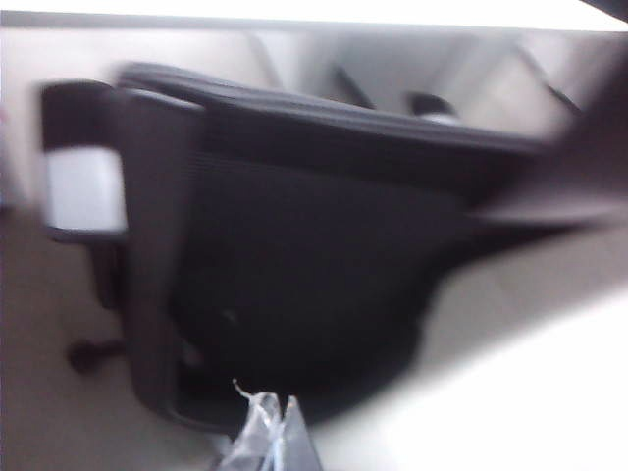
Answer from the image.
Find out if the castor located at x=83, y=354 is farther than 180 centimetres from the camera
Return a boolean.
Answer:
False
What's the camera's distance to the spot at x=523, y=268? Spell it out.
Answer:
One hundred seventy-two centimetres.
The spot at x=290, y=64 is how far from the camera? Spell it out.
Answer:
One hundred fifty-four centimetres.
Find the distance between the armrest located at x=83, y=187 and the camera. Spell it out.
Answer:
Fifty centimetres.
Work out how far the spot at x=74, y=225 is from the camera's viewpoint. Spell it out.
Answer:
Forty-eight centimetres.
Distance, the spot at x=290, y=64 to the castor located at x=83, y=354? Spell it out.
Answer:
One hundred ten centimetres.
